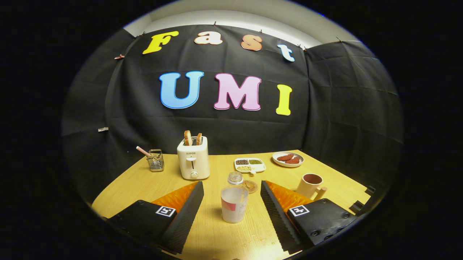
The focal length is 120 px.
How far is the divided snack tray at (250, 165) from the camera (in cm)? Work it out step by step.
Real size: about 16.3 cm
Edges: (234, 166), (265, 166)
Apparent size = 265 - 234 = 31 px
Depth = focal length * real size / apparent size = 120 * 16.3 / 31 = 63.1 cm
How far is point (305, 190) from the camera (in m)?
0.286
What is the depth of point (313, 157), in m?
0.997
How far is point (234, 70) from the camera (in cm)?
75.4
